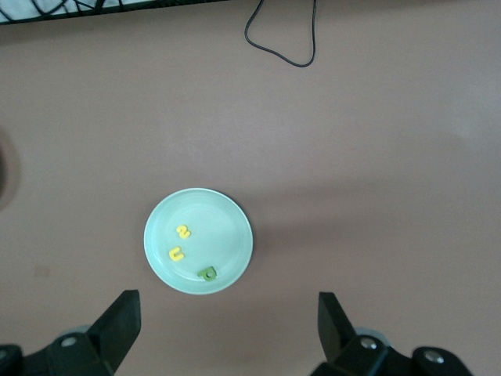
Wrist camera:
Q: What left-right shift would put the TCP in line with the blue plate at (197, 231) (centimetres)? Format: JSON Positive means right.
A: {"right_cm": -9}
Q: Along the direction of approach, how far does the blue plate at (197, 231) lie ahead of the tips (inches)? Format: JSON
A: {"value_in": 16}
